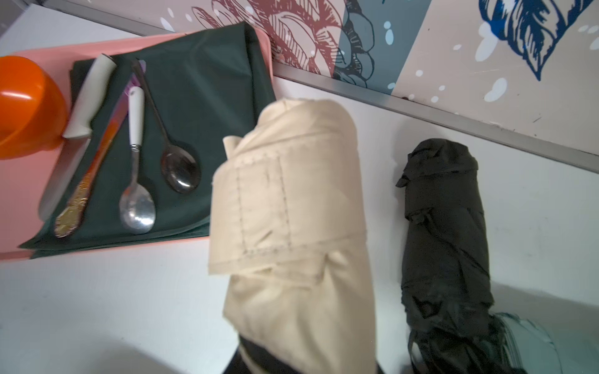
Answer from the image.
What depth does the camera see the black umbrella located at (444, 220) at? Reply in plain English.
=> The camera sees the black umbrella located at (444, 220) at a depth of 18.1 cm.
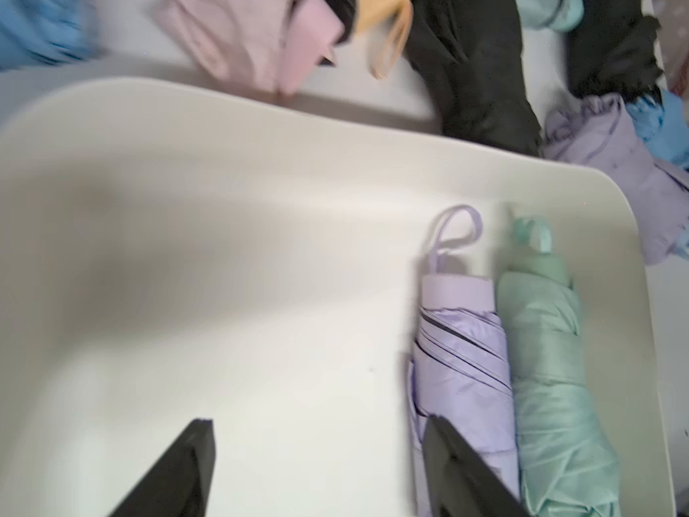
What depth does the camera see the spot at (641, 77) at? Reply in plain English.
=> The camera sees the spot at (641, 77) at a depth of 32.7 cm.
